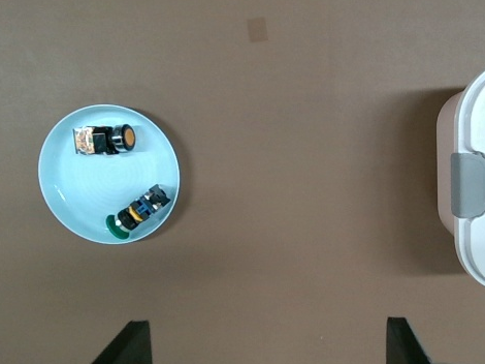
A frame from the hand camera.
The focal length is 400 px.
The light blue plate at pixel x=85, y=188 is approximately 18 cm in width.
